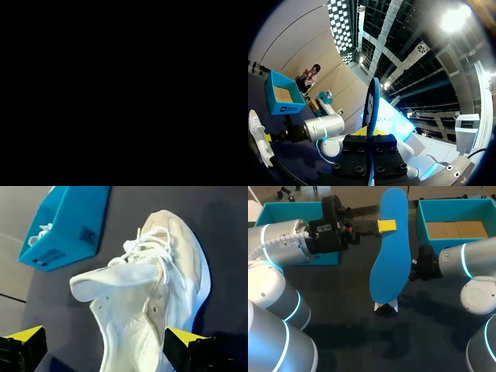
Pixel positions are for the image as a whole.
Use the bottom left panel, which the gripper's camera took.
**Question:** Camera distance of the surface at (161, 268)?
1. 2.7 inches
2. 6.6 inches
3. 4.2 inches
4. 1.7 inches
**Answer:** 2

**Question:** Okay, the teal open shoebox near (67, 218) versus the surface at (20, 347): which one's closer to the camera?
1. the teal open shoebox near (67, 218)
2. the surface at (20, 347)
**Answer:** 2

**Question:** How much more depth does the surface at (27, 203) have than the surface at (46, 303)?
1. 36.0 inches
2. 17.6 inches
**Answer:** 1

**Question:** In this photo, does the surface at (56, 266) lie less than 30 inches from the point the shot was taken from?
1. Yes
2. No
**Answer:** 1

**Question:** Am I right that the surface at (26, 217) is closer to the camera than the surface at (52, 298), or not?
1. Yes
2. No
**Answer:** 2

